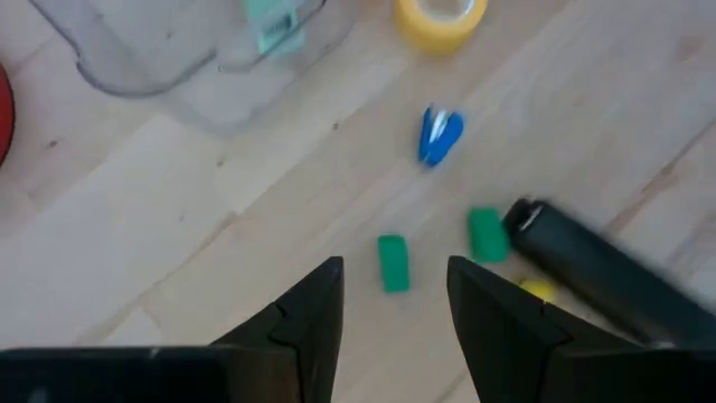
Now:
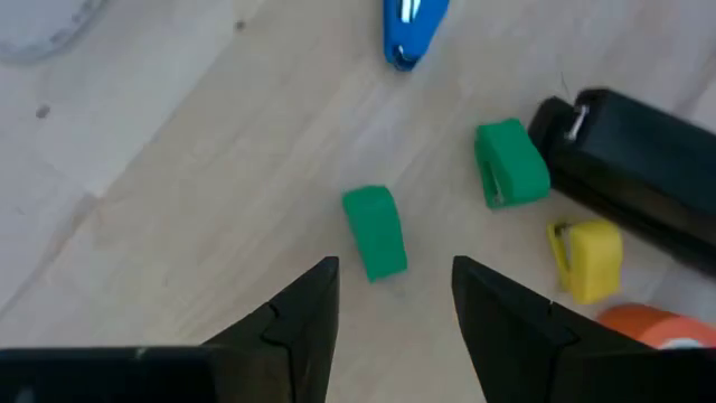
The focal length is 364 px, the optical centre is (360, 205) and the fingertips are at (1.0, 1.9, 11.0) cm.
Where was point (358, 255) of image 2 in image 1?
[380, 277]
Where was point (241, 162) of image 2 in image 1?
[320, 208]
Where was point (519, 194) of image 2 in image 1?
[486, 255]
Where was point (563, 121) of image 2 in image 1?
[522, 217]
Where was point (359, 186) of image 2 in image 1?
[388, 234]
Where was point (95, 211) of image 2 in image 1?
[234, 222]
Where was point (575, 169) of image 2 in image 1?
[527, 248]
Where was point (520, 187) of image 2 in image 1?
[487, 251]
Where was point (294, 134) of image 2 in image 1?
[354, 196]
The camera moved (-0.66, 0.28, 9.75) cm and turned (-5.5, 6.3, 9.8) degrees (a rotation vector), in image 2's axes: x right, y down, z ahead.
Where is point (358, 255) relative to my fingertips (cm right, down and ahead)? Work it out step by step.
Match in image 1: (380, 277)
Lens distortion: small, but the point shifts too little to triangulate reliably
Depth by eye: about 16.0 cm
Right of the camera = (x - centre x) * depth / focal length = (358 - 360) * 16.0 / 364 = -0.1 cm
Down from the camera = (y - centre y) * depth / focal length = (255 - 205) * 16.0 / 364 = 2.2 cm
Offset = (right, down, depth) - fingertips = (-0.1, 2.2, 16.0) - (1.0, 1.9, 11.0) = (-1.1, 0.3, 5.0) cm
Between the fingers? no
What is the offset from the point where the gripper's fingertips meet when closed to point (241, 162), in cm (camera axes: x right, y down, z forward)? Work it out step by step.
Match in image 1: (320, 208)
Lens distortion: small
With the camera's turn undone = (320, 208) rotated by (5.5, -6.3, -9.8) degrees = (277, 183)
Shift in x = 277 - 241 = 36 px
Pixels from centre = 277 - 360 = -83 px
Depth = (focal length * move right - pixels from centre * move ahead) / shift = (364 * (-0.66) - (-83) * 9.75) / 36 = (-240.24 - (-809.25)) / 36 = 569.01 / 36 = 15.8 cm
Right of the camera = (x - centre x) * depth / focal length = (241 - 360) * 15.8 / 364 = -5.2 cm
Down from the camera = (y - centre y) * depth / focal length = (162 - 205) * 15.8 / 364 = -1.9 cm
Offset = (right, down, depth) - fingertips = (-5.2, -1.9, 15.8) - (1.0, 1.9, 11.0) = (-6.2, -3.8, 4.8) cm
Between the fingers? no
